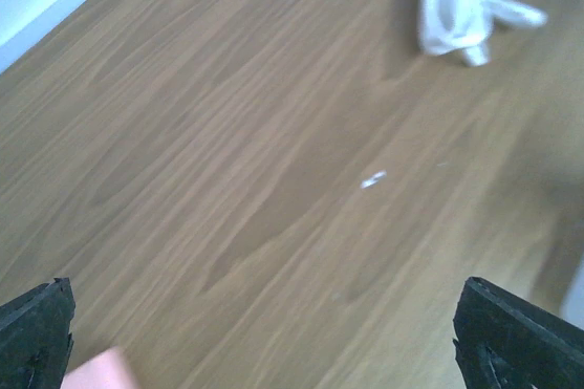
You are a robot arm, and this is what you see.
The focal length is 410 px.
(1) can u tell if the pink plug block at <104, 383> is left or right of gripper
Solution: Left.
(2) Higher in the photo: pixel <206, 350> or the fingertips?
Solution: The fingertips.
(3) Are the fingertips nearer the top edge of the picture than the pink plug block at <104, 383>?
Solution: Yes.
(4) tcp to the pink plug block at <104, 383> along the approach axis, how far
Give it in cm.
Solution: Around 6.6 centimetres.
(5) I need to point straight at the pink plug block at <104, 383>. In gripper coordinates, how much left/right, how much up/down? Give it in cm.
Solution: Left 7.9 centimetres / down 11.9 centimetres.
